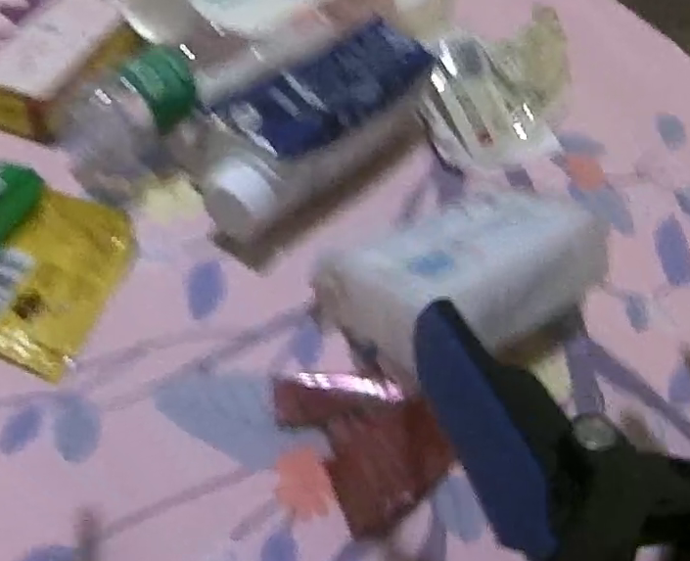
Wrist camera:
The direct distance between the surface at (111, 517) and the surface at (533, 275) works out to 16.1 centimetres.
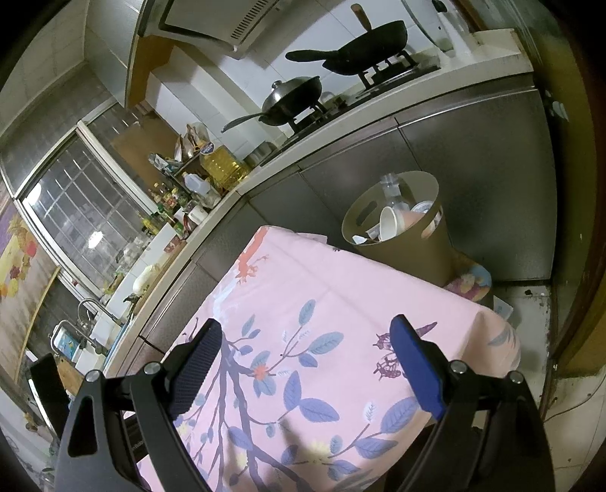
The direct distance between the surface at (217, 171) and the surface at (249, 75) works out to 60.2 centimetres.
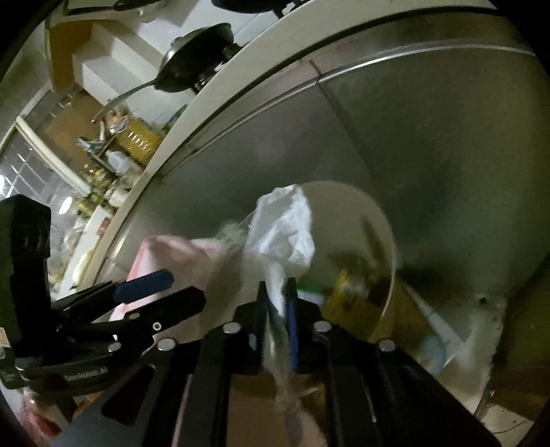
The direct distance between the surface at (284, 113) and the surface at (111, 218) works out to 116.5 centimetres.
